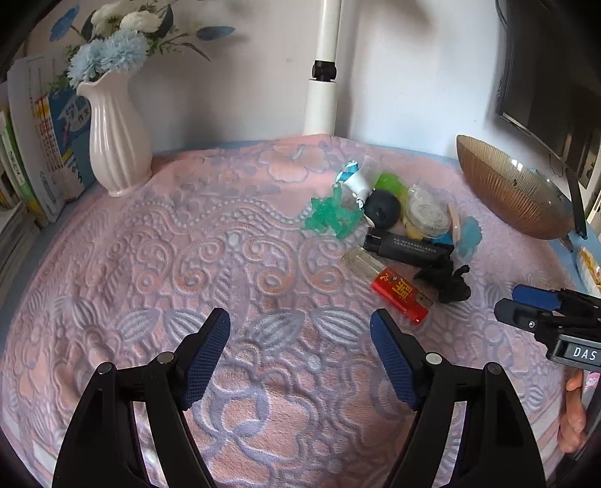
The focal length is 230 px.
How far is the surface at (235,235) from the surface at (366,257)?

Straight line: 111 millimetres.

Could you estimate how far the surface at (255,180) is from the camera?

Around 254 millimetres.

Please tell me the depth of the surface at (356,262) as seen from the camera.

Roughly 178 millimetres from the viewpoint.

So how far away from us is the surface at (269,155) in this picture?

I'd estimate 276 millimetres.

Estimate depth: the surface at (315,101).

271 millimetres.

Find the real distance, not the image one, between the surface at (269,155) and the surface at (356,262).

Around 183 millimetres.

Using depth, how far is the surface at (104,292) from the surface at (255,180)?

Roughly 197 millimetres in a straight line.

